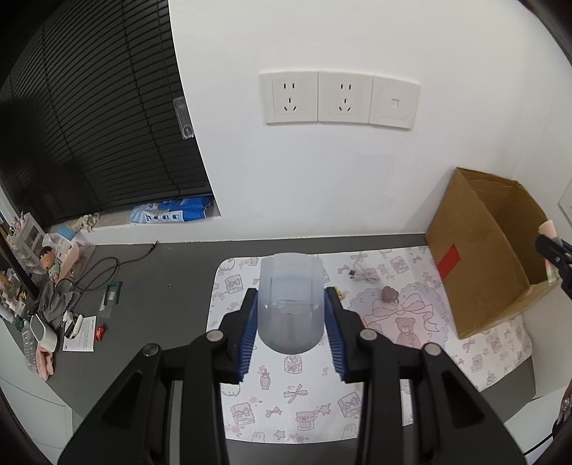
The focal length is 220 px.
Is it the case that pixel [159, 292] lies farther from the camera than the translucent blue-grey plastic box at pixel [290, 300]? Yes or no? Yes
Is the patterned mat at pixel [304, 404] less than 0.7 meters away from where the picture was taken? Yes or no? Yes
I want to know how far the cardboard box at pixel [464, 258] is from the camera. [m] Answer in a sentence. Its depth is about 0.333 meters.
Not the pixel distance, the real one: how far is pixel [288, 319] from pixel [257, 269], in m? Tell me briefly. roughly 0.376 meters
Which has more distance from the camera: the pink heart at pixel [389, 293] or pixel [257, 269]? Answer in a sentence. I think pixel [257, 269].
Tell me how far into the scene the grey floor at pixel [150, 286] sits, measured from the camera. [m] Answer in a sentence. I'd say 0.457 meters.
